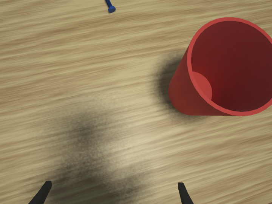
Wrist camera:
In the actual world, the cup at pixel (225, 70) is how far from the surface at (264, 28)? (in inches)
4.4

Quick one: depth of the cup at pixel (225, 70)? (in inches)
8.7

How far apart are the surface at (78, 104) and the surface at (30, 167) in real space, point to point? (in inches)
3.0

